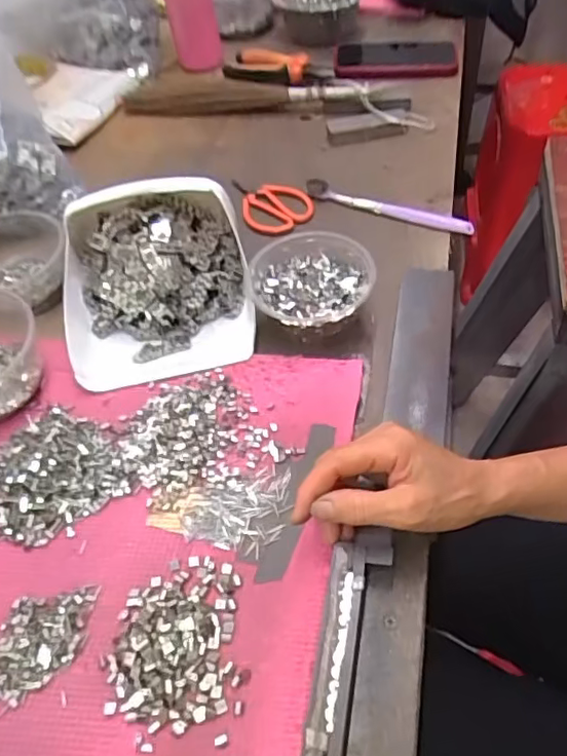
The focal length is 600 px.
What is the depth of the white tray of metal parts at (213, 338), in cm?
51.2
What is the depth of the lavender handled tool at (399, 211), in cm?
62.6
